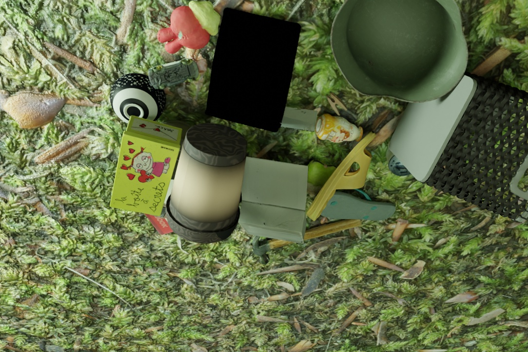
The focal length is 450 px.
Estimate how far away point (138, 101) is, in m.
0.956
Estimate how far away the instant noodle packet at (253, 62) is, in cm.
93.4
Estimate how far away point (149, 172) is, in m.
0.967
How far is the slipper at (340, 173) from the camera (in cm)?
109.4
